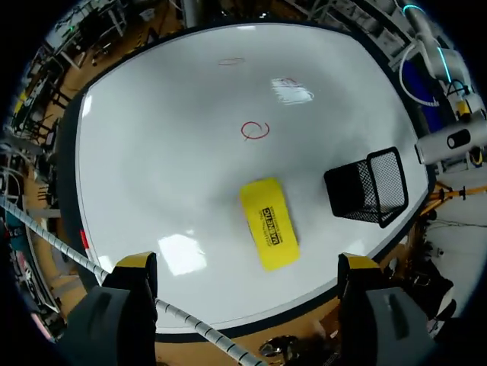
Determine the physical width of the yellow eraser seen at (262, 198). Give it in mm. 49 mm.
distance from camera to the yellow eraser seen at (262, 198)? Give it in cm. 18.7 cm.
